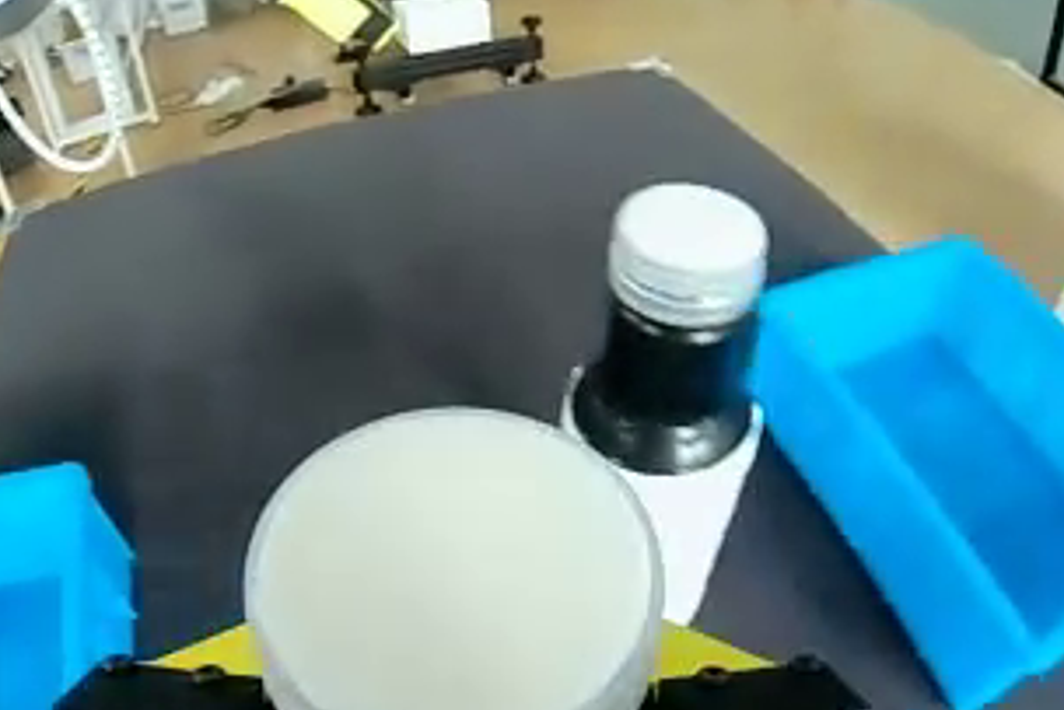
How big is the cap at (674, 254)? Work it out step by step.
Physical size ≈ 4.0 cm
Edges: (610, 246), (763, 265)
Size in pixels = √((763 − 610)² + (265 − 246)²) = 154 px
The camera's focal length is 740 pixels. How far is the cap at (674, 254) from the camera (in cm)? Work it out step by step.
Depth = focal length × physical size ÷ size in pixels = 740 × 4.0 ÷ 154 = 19.2 cm
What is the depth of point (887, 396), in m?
0.383
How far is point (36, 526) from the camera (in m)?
0.294
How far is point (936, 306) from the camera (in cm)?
40.0
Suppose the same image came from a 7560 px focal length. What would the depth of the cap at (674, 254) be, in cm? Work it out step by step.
Depth = focal length × physical size ÷ size in pixels = 7560 × 4.0 ÷ 154 = 196.4 cm
